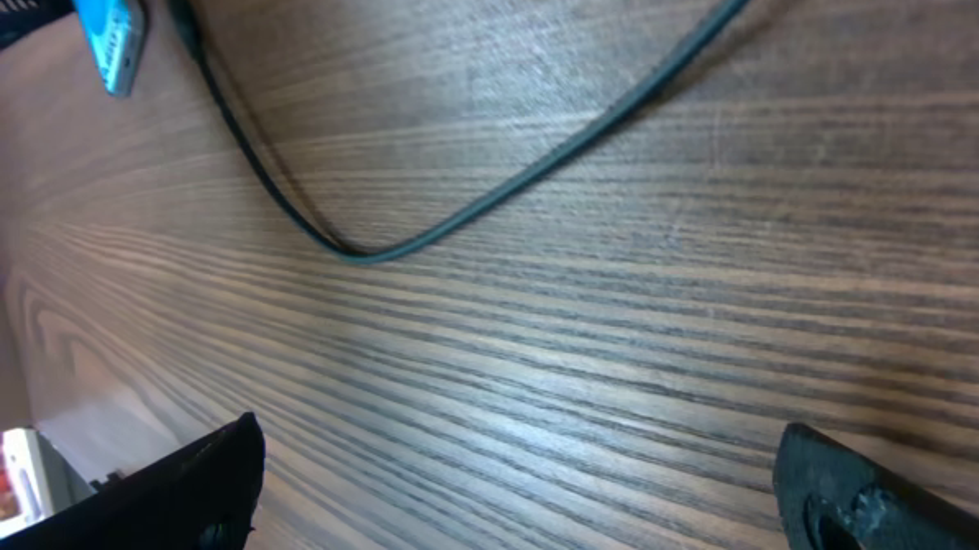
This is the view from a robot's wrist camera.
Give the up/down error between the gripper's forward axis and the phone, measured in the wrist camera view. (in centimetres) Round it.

Jog 7 centimeters up.

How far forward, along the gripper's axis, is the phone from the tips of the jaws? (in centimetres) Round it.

Estimated 22 centimeters.

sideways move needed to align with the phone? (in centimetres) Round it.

Best guess: 21 centimeters to the left.

